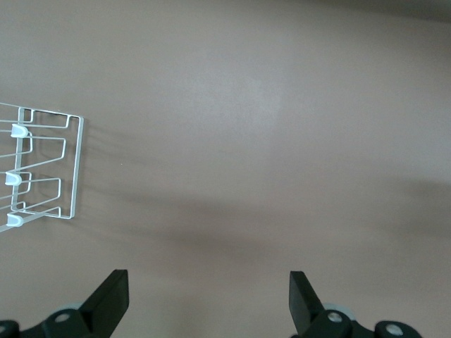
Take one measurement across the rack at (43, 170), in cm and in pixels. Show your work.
True size: about 23.2 cm
Edges: (41, 110), (41, 216)
Apparent size = 216 - 110 = 106 px
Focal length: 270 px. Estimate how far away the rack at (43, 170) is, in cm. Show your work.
Distance = focal length * true size / apparent size = 270 * 23.2 / 106 = 59.1 cm
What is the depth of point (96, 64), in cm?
57.1
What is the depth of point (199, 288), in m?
0.624
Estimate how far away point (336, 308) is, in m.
0.638
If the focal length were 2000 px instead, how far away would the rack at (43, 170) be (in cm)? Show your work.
Distance = focal length * true size / apparent size = 2000 * 23.2 / 106 = 437.7 cm
